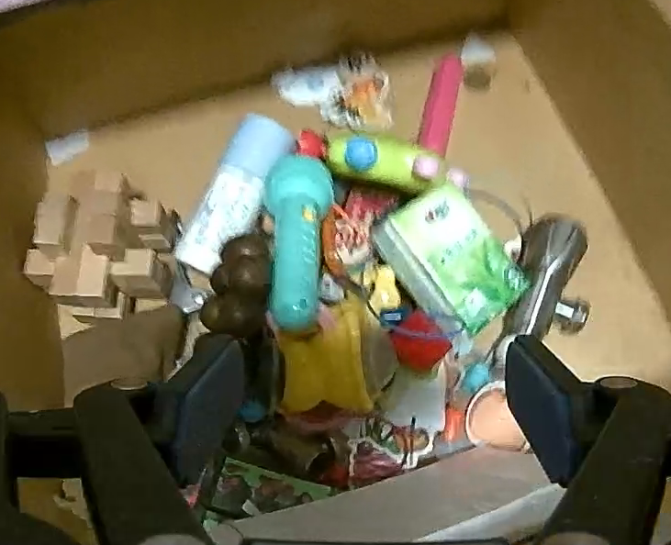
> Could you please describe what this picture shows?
A black gripper is held over a cardboard box containing a jumble of colourful toys, packets and small household items.
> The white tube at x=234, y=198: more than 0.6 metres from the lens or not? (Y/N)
N
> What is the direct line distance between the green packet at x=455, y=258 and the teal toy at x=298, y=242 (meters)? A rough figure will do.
Roughly 0.08 metres in a straight line.
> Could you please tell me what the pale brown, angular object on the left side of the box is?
It looks like a cluster of wooden blocks joined together, possibly a puzzle.
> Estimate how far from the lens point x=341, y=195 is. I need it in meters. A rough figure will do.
0.38 metres, roughly.
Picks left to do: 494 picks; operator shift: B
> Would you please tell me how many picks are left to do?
There are 494 picks left to do.
